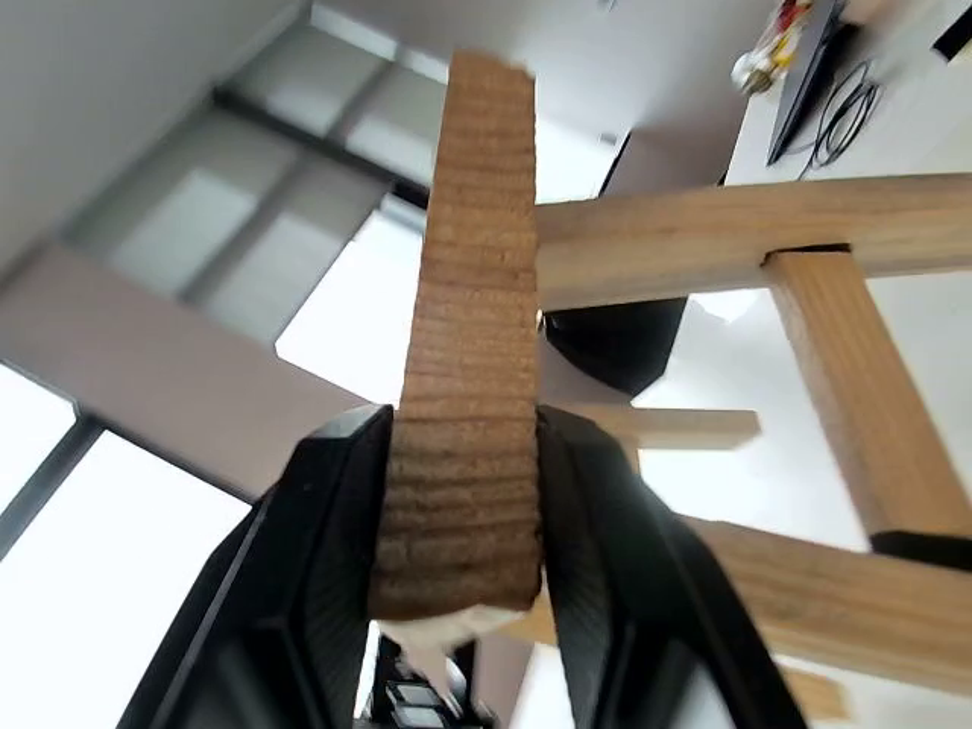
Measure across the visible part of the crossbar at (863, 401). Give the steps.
True size ≈ 7.8 cm
Edge pixels: (795, 254), (926, 534)
Size in pixels = √((926 - 795)² + (534 - 254)²) = 309 px
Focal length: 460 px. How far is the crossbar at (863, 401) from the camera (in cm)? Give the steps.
Distance from the camera = focal length · true size / size in pixels = 460 · 7.8 / 309 = 11.6 cm
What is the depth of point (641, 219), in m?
0.125
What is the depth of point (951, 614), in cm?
9.6
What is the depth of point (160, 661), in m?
0.053
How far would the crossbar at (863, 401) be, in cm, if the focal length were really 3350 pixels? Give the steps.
Distance from the camera = focal length · true size / size in pixels = 3350 · 7.8 / 309 = 84.6 cm
